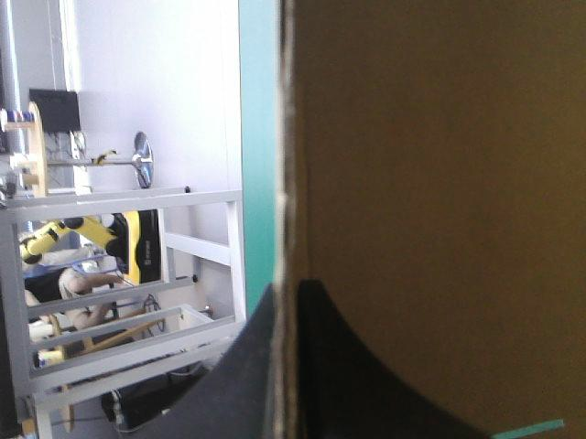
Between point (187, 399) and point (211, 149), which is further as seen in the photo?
point (211, 149)

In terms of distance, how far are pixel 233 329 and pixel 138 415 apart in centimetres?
94.8

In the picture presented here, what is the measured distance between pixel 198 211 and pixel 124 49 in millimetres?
1485

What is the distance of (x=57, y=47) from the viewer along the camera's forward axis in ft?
11.964

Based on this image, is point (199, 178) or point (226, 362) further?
point (199, 178)

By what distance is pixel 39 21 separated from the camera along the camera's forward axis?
3.574 m

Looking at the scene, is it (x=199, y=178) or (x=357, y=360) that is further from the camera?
(x=199, y=178)

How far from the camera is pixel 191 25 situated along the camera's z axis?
2.323 m

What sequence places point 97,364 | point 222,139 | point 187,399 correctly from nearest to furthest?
point 187,399 → point 97,364 → point 222,139

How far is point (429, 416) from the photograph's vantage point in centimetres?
6.2

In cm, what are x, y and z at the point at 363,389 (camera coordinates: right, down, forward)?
(1.1, 3.0, 7.0)

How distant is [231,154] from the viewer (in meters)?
2.088

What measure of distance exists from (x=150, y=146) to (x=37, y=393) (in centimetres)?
192.1

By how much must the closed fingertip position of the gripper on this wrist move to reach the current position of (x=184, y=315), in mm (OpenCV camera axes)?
(-543, 581, 2228)

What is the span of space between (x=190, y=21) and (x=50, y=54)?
1907 millimetres

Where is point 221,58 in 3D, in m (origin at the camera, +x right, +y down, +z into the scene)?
(-0.316, -0.641, 2.104)

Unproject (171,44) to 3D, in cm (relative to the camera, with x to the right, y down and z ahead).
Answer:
(-65.4, -85.1, 253.2)

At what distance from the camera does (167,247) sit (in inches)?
103.81

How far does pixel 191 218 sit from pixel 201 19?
1018mm

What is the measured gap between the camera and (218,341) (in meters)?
1.649

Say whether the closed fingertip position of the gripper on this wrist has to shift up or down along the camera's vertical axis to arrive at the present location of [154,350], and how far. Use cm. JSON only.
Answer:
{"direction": "down", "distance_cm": 40.3}

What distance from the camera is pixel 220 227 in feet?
7.179

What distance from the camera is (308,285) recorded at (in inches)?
4.43

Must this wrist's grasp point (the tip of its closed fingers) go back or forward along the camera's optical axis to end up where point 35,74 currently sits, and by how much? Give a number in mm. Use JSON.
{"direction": "forward", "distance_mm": 3438}

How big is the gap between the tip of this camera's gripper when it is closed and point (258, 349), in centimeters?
3.8

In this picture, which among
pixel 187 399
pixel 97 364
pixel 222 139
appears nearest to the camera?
pixel 187 399

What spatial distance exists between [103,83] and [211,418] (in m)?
3.913
